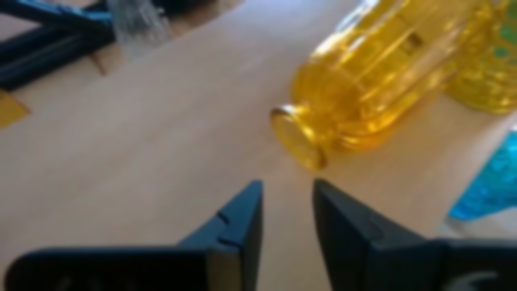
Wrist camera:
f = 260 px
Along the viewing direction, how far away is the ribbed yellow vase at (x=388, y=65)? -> 0.130 meters
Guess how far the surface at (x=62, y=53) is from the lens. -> 0.360 meters
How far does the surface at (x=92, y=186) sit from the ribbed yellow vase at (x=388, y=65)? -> 0.163 meters
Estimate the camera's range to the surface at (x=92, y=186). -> 0.136 meters
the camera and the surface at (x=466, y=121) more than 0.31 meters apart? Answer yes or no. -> no
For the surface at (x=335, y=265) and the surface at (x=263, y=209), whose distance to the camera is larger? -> the surface at (x=263, y=209)
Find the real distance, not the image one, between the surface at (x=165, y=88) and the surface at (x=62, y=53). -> 0.303 meters
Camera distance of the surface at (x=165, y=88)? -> 0.167 meters
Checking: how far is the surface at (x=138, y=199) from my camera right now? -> 0.134 meters
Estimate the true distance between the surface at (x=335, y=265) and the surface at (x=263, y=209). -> 0.057 meters
